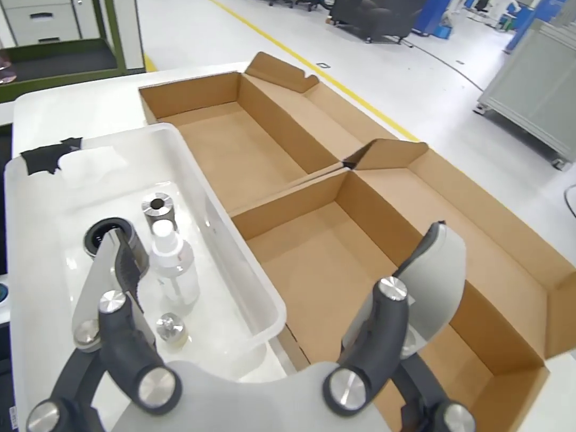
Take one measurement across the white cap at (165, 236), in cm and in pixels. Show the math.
Real span ≈ 2.8 cm
Endpoints: (163, 219), (167, 252)
Span in the image = √((167 − 163)² + (252 − 219)²) = 33 px
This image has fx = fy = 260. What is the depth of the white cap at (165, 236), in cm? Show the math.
Depth = focal length × real span ÷ span in the image = 260 × 2.8 ÷ 33 = 22.1 cm
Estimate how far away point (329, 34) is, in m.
2.754
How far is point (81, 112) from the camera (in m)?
0.490
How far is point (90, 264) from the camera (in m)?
0.312
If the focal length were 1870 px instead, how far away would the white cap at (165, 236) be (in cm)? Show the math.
Depth = focal length × real span ÷ span in the image = 1870 × 2.8 ÷ 33 = 158.7 cm
